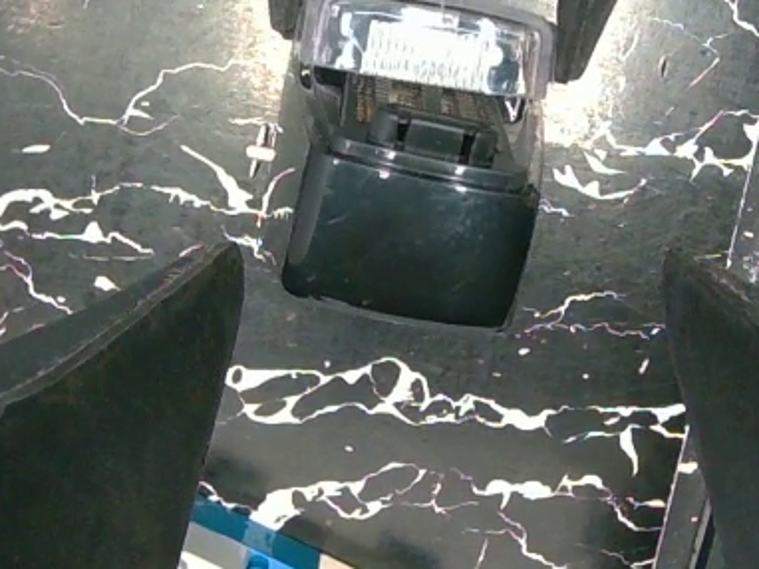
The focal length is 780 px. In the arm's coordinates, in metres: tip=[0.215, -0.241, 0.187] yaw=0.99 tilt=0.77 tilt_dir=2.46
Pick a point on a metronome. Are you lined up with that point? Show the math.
Metronome: at (416, 184)
Where the gripper would land if lowered straight down: (450, 264)
Offset right in the image ≈ -0.008 m
Offset up in the image ≈ 0.019 m
Image right, in the arm's axes = (cos(yaw), sin(yaw)) = (cos(0.99), sin(0.99)) = (0.549, 0.836)
Image up, in the arm's axes = (-sin(yaw), cos(yaw)) = (-0.836, 0.549)
Move = offset right · image right + offset up · image up = -0.008 · (0.549, 0.836) + 0.019 · (-0.836, 0.549) = (-0.020, 0.004) m
New position = tip + move = (0.215, -0.241) + (-0.020, 0.004) = (0.195, -0.237) m
Length of the move = √((-0.020)² + 0.004²) = 0.02040 m
Lined up (within 0.02 m)? 0.02040 ≥ 0.02, so no
